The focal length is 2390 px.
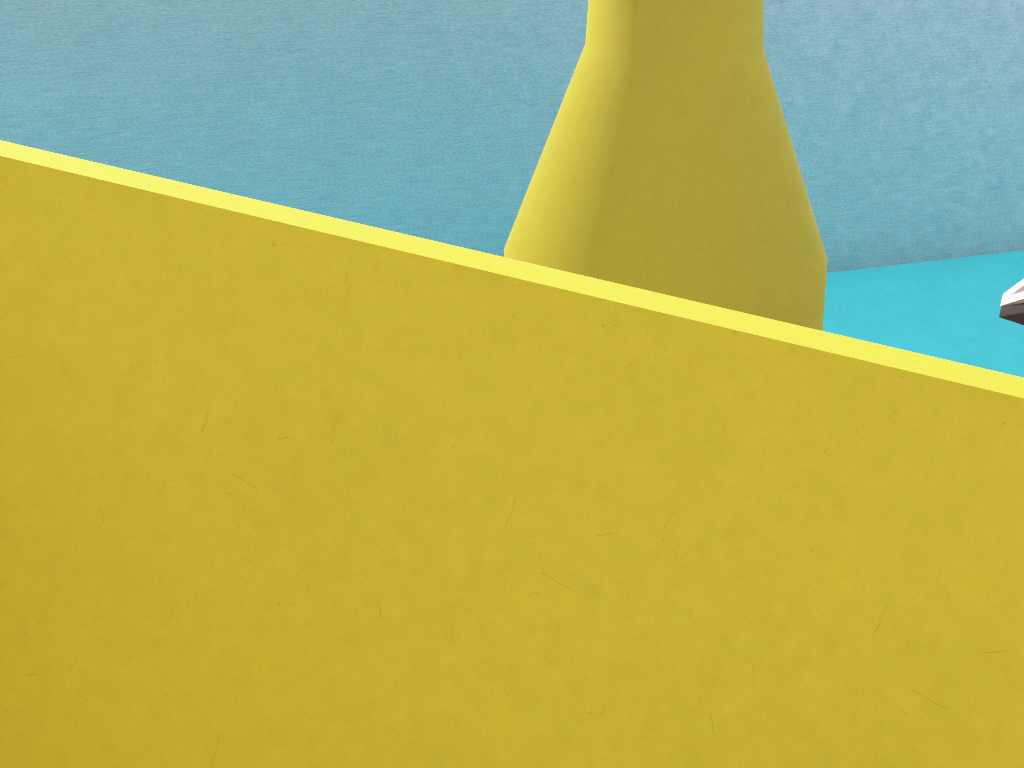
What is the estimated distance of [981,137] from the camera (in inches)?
121.29

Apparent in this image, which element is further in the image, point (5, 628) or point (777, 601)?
point (5, 628)

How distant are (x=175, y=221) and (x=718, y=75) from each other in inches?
4.26

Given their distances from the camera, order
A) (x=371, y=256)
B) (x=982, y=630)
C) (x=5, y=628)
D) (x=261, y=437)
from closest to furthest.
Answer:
(x=982, y=630)
(x=371, y=256)
(x=261, y=437)
(x=5, y=628)

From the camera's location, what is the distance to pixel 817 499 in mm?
305

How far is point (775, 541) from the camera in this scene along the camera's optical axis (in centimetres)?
31.1

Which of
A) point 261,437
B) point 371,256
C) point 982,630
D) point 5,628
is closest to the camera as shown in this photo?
point 982,630

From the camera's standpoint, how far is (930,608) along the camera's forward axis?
300mm

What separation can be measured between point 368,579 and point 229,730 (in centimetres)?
4.5

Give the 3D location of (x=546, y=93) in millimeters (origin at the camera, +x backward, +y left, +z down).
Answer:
(-2822, -41, -342)

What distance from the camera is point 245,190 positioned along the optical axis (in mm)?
2717

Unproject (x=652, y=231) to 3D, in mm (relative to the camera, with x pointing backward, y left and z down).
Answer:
(-417, -24, -27)

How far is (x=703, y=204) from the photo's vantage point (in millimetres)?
417

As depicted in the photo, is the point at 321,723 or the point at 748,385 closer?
the point at 748,385

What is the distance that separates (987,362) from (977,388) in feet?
8.229

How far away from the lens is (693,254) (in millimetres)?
416

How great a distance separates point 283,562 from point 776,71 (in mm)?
2623

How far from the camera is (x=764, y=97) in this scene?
424mm

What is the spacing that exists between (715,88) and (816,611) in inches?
5.29

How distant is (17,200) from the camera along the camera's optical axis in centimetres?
37.9

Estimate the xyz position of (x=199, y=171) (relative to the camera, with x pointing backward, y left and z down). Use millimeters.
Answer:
(-2688, 351, -239)

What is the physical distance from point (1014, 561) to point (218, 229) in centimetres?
13.0

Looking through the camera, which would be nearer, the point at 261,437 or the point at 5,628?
the point at 261,437
